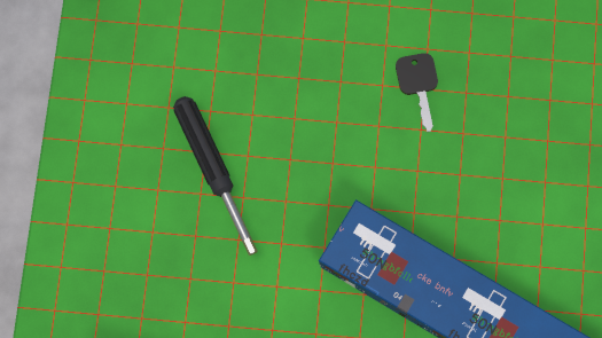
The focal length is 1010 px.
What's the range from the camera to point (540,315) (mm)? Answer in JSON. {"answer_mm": 597}
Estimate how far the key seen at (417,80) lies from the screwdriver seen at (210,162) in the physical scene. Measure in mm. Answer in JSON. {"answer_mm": 146}
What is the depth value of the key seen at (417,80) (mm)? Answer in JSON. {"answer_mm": 667}
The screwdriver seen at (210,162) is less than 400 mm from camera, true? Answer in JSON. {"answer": false}
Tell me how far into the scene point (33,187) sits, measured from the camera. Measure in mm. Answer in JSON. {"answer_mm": 1505}
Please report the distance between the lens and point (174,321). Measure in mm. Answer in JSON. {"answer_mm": 646}
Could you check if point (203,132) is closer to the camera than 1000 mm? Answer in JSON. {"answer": true}
